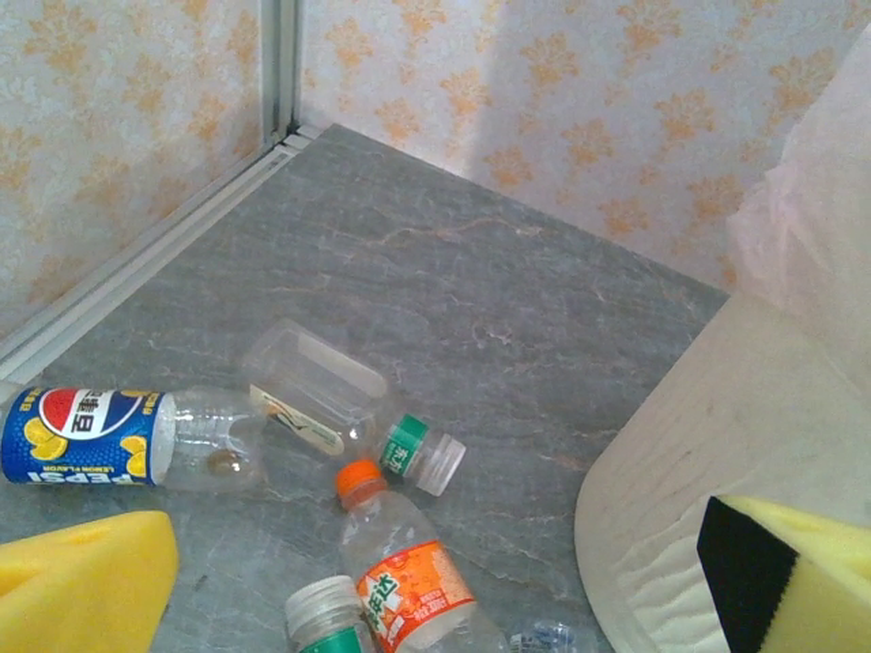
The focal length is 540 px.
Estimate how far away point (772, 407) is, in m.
0.206
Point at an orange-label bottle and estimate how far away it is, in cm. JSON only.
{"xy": [413, 585], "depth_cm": 29.1}
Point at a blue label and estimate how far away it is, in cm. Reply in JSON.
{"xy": [64, 434], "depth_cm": 30.0}
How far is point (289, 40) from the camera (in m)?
0.592
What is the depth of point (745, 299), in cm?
22.8
